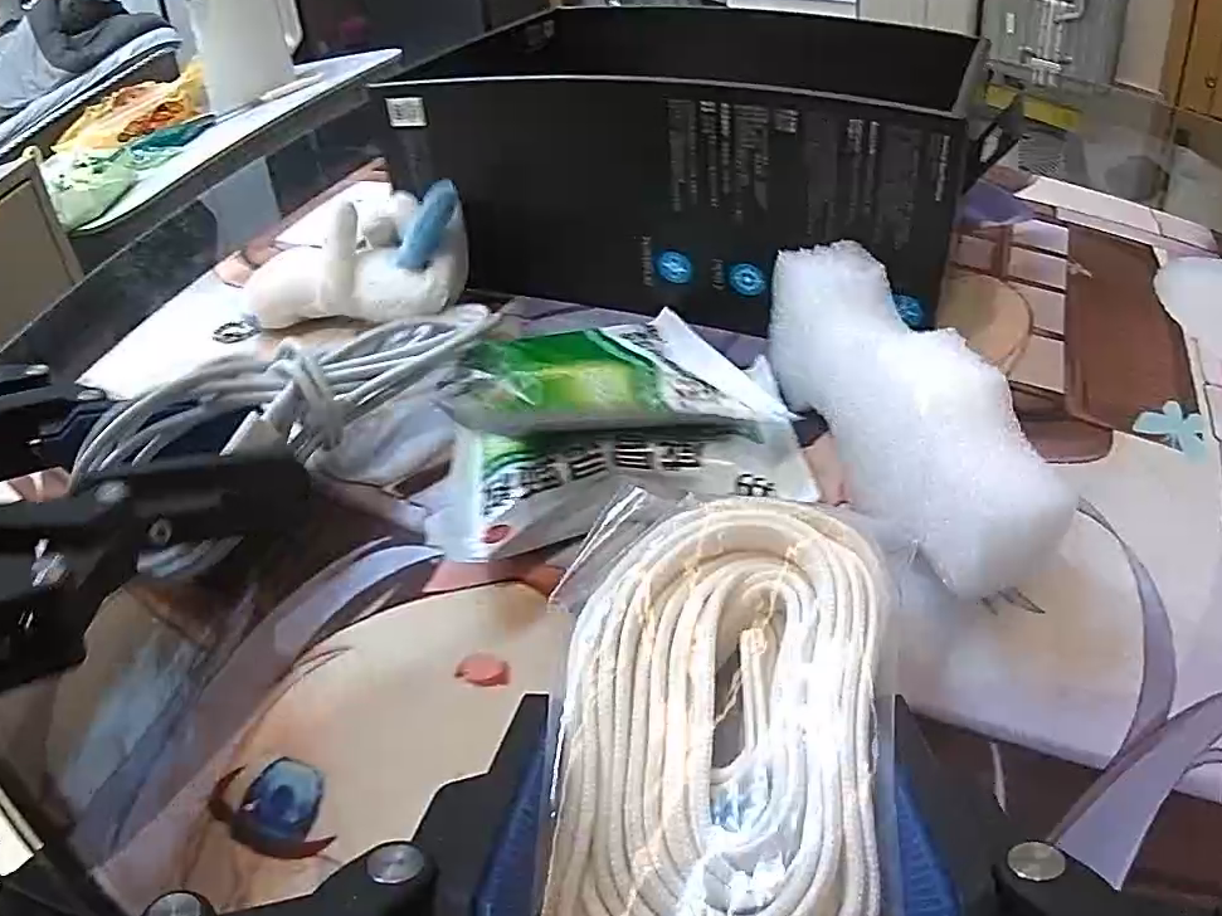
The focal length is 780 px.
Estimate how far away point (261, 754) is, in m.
0.131
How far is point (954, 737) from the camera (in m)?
0.134
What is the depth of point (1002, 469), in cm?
13.1
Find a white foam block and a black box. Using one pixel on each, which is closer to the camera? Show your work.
White foam block: at (938, 454), depth ≈ 13.6 cm
Black box: at (629, 159), depth ≈ 18.8 cm
Compare the depths: 13.6 < 18.8
Answer: white foam block
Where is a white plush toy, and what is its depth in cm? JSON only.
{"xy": [393, 261], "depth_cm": 21.1}
